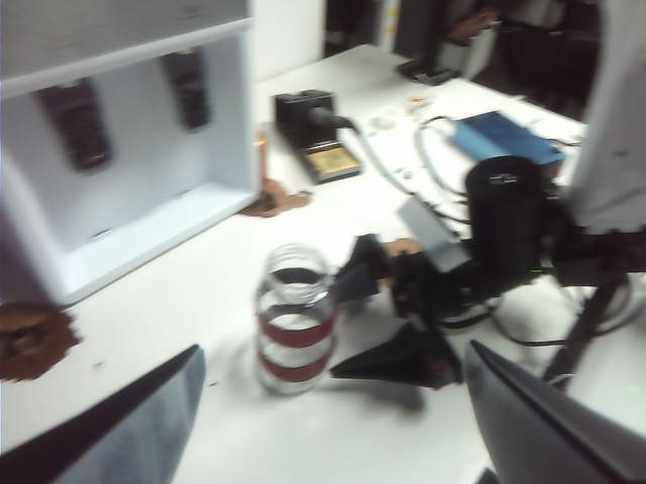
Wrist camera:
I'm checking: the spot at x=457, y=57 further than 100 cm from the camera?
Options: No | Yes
Yes

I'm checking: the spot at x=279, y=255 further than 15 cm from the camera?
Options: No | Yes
Yes

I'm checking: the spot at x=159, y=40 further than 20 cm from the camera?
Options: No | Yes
Yes

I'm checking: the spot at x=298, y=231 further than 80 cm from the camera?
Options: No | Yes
No

